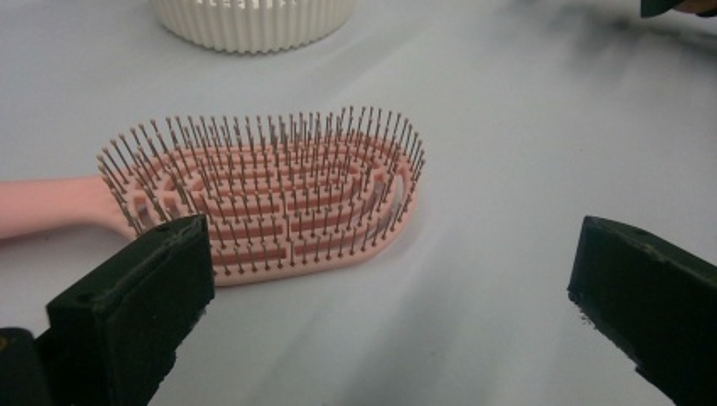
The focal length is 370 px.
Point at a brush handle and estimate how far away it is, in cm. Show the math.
Pixel: (43, 205)
Endpoints: (62, 179), (63, 225)
Span in the image = √((63 − 62)² + (225 − 179)²) = 46 px
True span ≈ 1.7 cm
Depth = focal length × true span ÷ span in the image = 370 × 1.7 ÷ 46 = 13.7 cm
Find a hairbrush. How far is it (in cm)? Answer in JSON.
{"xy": [300, 181], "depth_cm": 16.3}
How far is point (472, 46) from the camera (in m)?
0.285
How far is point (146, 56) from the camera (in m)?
0.220
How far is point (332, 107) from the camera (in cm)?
21.7
